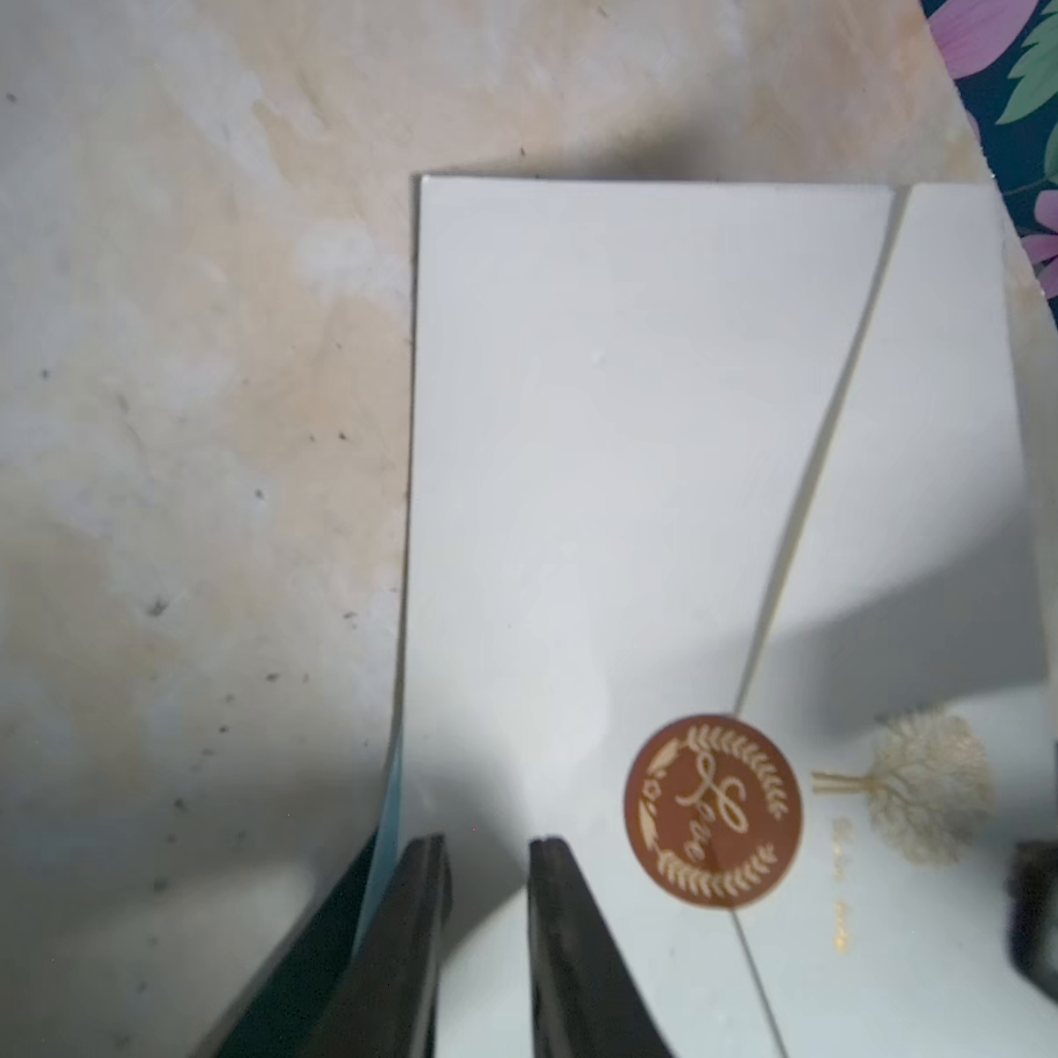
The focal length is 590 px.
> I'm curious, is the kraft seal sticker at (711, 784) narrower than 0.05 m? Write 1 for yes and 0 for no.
1
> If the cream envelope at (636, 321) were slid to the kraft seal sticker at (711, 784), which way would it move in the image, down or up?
Down
